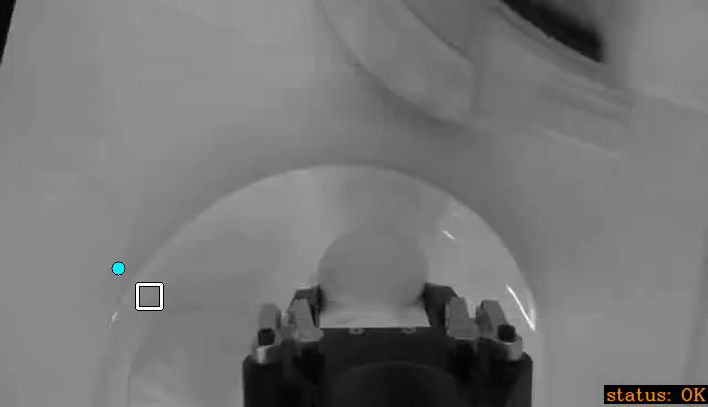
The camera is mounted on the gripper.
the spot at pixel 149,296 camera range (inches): 8.6
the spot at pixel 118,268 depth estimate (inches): 9.1
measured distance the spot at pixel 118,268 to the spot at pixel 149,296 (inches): 1.3
